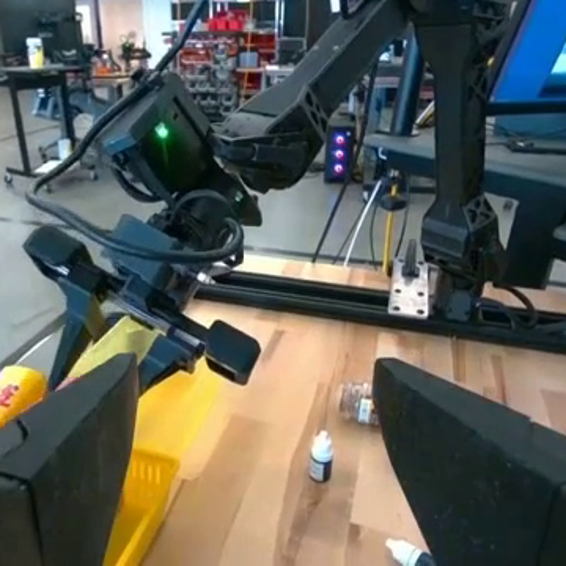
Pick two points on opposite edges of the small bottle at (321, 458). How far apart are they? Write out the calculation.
Actual size ≈ 4.4 cm
Opposite edges: (321, 431), (321, 481)
Size in the image = 481 - 431 = 50 px
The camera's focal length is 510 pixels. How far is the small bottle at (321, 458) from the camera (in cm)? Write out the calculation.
Distance from the camera = focal length * actual size / size in the image = 510 * 4.4 / 50 = 44.9 cm
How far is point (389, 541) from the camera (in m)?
0.381
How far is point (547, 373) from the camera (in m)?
0.573
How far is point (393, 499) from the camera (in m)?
0.426
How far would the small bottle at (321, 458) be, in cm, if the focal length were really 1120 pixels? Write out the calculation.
Distance from the camera = focal length * actual size / size in the image = 1120 * 4.4 / 50 = 98.6 cm
